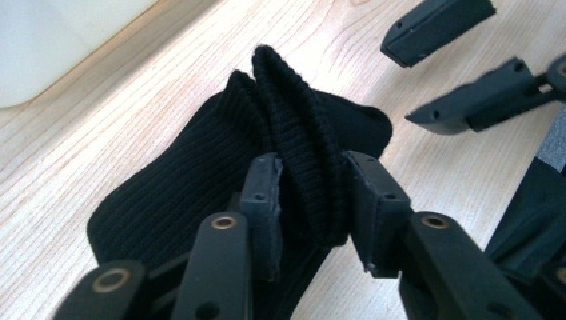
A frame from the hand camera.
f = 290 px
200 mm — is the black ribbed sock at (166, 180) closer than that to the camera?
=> yes
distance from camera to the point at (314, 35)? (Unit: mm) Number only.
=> 168
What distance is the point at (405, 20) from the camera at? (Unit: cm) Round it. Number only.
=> 13
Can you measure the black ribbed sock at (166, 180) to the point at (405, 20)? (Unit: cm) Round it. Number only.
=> 12
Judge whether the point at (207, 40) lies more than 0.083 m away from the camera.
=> yes
